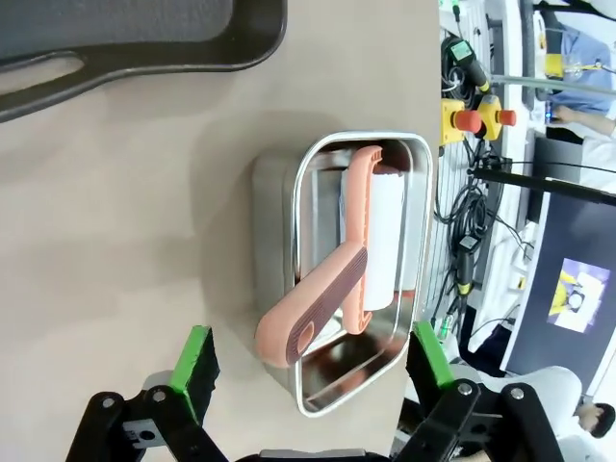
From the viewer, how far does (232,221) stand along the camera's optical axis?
0.678ft

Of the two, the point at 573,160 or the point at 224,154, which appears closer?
the point at 224,154

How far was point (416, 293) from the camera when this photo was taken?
0.268 meters

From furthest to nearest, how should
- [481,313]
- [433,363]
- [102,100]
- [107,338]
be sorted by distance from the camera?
[481,313]
[107,338]
[102,100]
[433,363]

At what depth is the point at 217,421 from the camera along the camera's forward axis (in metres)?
0.234

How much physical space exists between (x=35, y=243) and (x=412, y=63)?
0.320 meters

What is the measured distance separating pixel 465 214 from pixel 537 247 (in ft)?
0.988

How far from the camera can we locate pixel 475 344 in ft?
3.294

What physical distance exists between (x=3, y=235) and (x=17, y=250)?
11 millimetres

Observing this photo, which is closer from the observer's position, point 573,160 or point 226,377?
point 226,377

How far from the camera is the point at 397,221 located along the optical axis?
0.806ft

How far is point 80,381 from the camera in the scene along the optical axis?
158 millimetres

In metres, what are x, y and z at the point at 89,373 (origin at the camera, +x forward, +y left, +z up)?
(0.162, 0.124, -0.079)

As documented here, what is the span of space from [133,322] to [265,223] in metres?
0.095

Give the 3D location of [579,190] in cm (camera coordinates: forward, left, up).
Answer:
(48.3, -48.3, 8.1)

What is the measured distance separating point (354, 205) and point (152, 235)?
0.390 feet

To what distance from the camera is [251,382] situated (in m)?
0.250

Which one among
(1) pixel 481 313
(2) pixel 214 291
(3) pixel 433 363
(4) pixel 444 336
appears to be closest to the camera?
(3) pixel 433 363

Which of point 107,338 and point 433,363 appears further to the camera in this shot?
point 107,338

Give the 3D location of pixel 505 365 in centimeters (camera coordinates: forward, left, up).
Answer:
(95.2, -64.1, -41.7)

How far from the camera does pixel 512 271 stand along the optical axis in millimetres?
1045

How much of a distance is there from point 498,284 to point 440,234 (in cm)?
42.9

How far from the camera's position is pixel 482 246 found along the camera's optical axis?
0.871m
